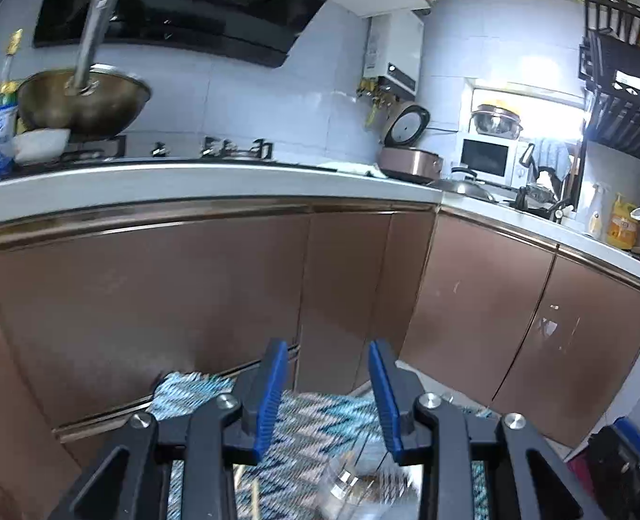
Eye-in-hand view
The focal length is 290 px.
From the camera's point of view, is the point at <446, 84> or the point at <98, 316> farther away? the point at <446, 84>
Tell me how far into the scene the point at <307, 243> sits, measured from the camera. 0.571 m
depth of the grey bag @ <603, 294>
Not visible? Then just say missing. missing
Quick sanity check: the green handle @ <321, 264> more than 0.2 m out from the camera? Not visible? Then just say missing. missing
